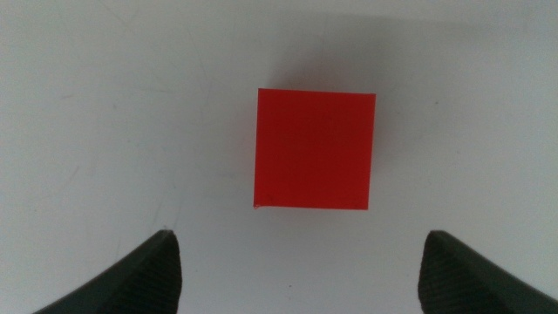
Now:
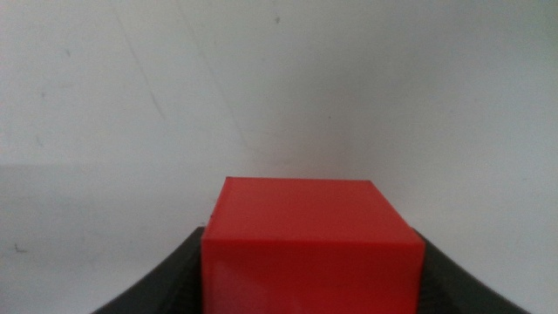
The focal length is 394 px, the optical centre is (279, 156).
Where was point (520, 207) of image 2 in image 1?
out of view
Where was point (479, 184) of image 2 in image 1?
out of view
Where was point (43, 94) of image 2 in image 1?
out of view
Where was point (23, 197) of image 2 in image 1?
out of view
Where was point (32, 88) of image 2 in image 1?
out of view
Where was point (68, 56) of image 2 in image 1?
out of view
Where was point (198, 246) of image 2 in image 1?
on the gripper
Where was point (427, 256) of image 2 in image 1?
on the gripper
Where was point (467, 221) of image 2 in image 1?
out of view
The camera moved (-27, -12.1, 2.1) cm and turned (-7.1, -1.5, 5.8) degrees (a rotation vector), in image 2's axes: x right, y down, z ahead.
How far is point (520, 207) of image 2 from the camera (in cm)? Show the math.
Match in image 1: out of view, so can't triangulate
Depth by eye ≈ 16.9 cm
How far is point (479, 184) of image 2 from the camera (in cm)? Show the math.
Match in image 1: out of view, so can't triangulate
Depth by eye ≈ 16.6 cm
